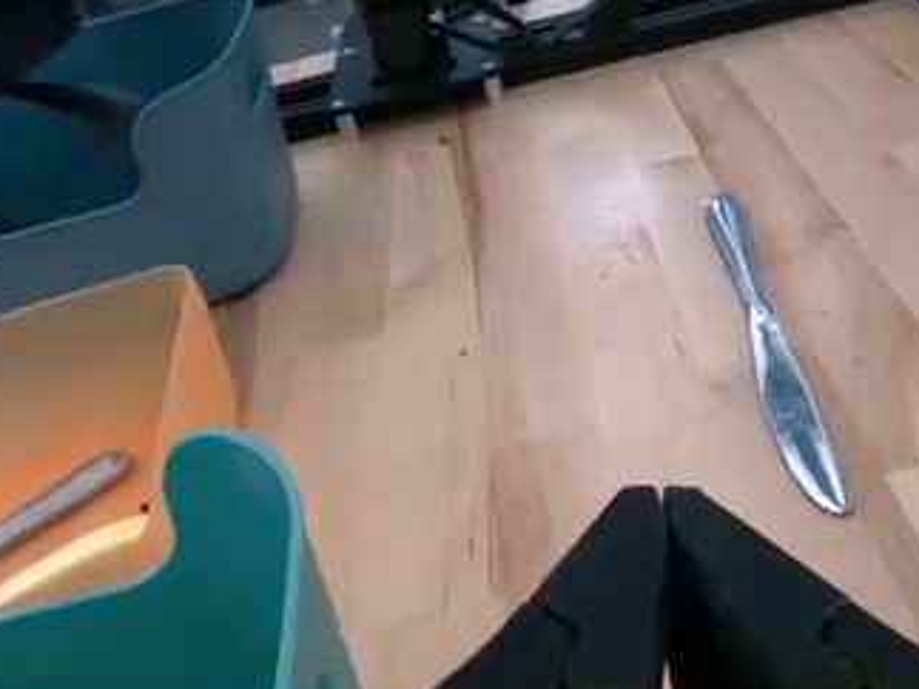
the silver table knife at (89, 482) separation from fingertips	0.37 m
